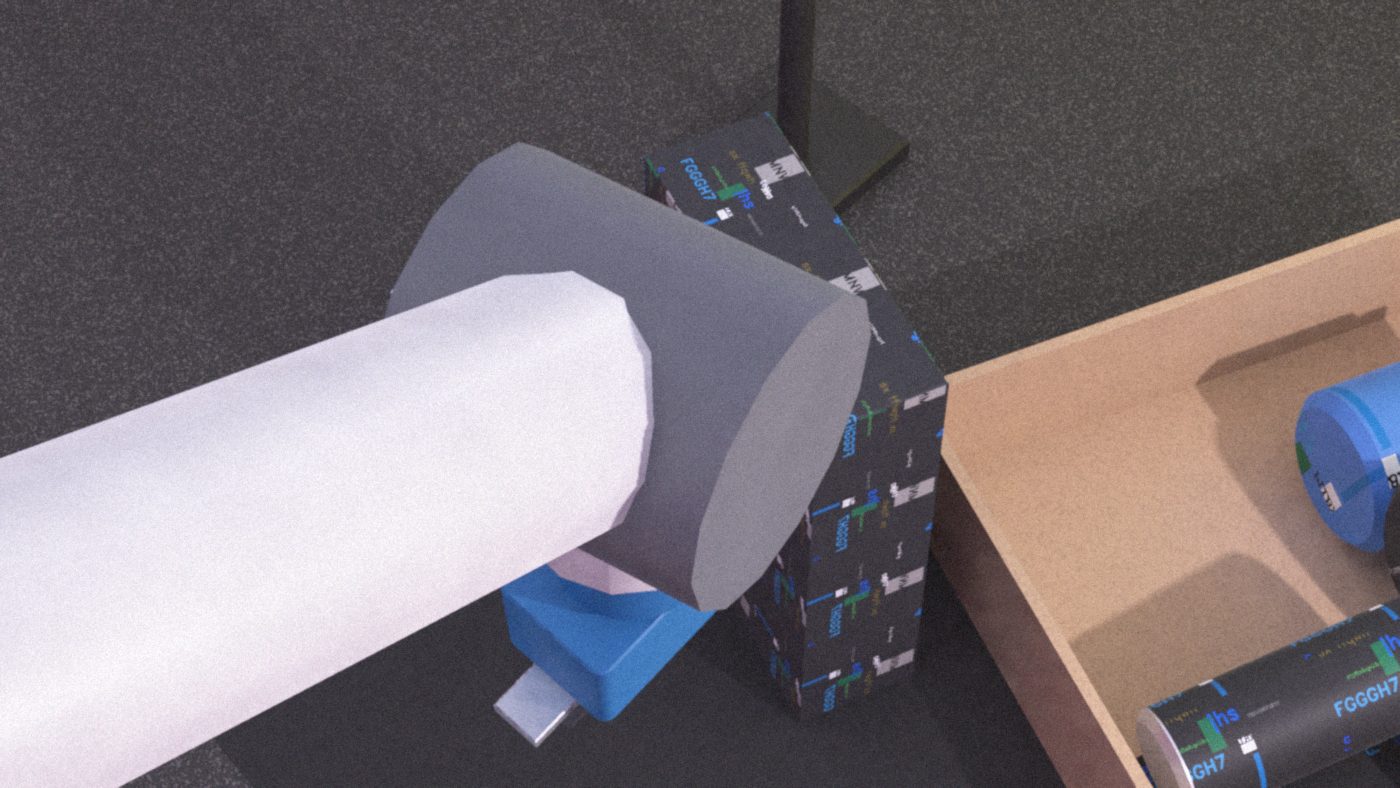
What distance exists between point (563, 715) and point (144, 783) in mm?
489

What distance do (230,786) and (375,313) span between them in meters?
0.271

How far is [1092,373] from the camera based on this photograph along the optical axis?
1.311 m

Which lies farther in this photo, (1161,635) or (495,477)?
(1161,635)

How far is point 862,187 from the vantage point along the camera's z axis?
1.428 m

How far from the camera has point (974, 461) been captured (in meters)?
1.329

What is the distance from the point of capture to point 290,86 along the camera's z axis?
4.861 feet

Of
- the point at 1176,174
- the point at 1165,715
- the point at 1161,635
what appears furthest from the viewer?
the point at 1176,174

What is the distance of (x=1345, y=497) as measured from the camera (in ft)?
4.183

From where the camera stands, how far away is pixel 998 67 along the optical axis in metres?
1.491

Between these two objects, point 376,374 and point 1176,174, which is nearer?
point 376,374

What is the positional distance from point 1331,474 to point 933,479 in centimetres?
24.2

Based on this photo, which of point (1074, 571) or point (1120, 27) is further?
point (1120, 27)

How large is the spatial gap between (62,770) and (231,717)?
0.163 feet

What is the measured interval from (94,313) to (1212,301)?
54.9 cm

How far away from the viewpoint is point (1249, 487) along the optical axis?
132.3 centimetres

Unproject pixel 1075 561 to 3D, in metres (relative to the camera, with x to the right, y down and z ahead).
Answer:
(0.175, 0.078, 1.298)

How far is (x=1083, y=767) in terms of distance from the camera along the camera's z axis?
3.937 ft

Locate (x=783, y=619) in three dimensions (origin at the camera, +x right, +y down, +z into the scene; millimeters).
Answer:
(36, 98, 1212)

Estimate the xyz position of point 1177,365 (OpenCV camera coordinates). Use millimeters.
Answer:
(230, -14, 1337)

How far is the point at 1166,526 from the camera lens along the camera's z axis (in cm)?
131.0

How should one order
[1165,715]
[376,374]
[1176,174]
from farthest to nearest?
1. [1176,174]
2. [1165,715]
3. [376,374]

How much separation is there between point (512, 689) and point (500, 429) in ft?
0.825
